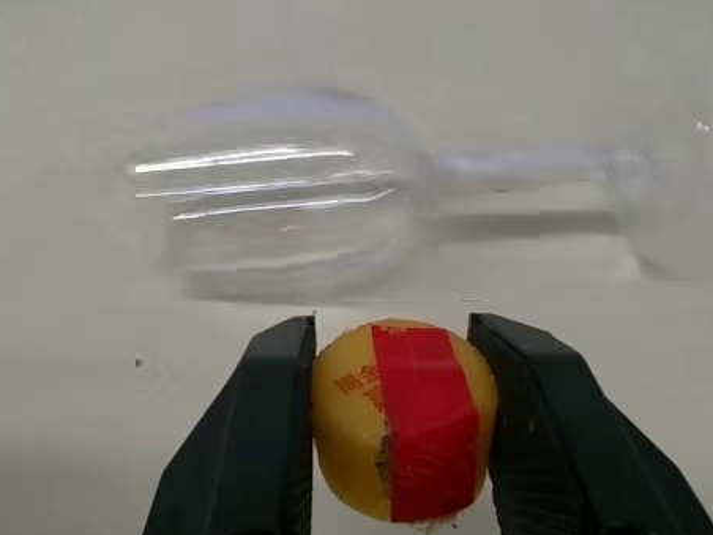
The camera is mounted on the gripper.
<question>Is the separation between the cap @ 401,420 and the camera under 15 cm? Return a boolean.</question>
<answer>True</answer>
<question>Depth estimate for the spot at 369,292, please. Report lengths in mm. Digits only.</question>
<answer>238</answer>
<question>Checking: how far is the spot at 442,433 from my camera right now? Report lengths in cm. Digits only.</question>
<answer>7.4</answer>
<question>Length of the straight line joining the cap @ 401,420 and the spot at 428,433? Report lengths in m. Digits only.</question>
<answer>0.003</answer>
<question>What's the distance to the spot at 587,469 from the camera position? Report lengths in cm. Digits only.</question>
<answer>6.4</answer>
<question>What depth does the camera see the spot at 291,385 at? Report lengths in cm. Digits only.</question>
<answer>7.2</answer>
